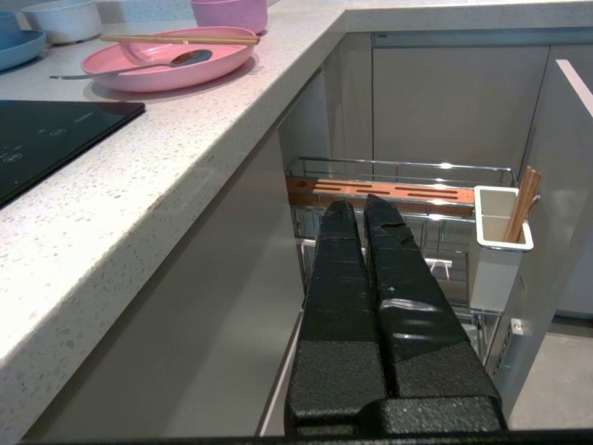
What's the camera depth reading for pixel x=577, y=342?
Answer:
around 40.1 inches
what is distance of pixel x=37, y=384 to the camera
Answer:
around 7.7 inches
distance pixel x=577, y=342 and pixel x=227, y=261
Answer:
around 41.8 inches
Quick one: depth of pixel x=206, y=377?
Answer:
around 15.1 inches
